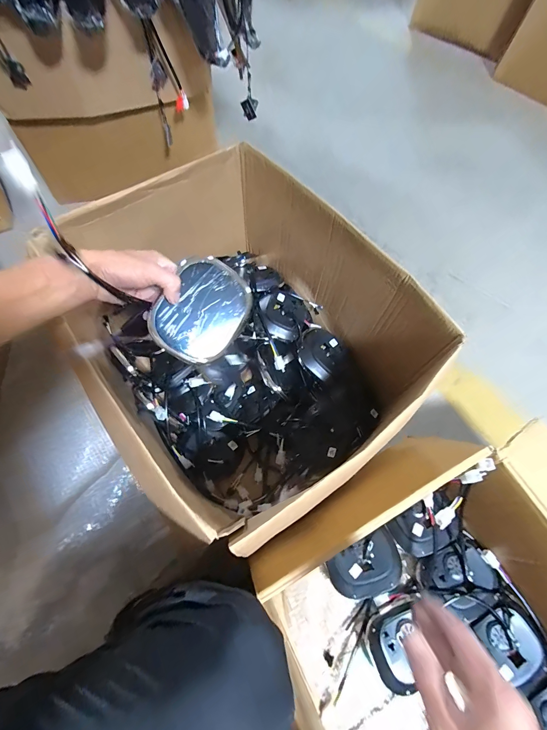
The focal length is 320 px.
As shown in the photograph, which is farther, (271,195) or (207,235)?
(207,235)

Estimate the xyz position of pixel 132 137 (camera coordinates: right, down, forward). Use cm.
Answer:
(-44.2, -71.0, 101.2)

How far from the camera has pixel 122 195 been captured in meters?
0.59

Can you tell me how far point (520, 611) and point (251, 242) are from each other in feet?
3.10

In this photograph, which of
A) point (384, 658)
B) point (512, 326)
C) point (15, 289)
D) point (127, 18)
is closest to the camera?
point (15, 289)

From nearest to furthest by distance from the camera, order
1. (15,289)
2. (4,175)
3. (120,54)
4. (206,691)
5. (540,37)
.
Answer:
(206,691)
(15,289)
(120,54)
(4,175)
(540,37)

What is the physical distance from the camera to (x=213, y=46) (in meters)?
0.76

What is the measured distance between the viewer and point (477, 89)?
62.33 inches

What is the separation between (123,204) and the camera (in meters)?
0.61

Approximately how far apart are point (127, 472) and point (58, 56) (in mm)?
975

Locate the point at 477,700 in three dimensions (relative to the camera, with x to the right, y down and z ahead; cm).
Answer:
(14.4, 23.6, 22.8)

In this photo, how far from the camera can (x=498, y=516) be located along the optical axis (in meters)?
0.61

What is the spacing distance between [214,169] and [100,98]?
1.814ft

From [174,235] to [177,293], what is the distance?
383 millimetres

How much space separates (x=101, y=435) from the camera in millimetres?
778

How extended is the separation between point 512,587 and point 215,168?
0.99 meters

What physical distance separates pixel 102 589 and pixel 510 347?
1.22 metres

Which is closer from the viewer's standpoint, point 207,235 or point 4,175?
point 207,235

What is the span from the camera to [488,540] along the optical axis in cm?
62.2

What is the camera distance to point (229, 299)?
0.45m

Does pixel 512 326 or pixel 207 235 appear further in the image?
pixel 512 326

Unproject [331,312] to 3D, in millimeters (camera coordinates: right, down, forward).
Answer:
(140, -126, 780)

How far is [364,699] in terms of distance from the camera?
59.5 cm
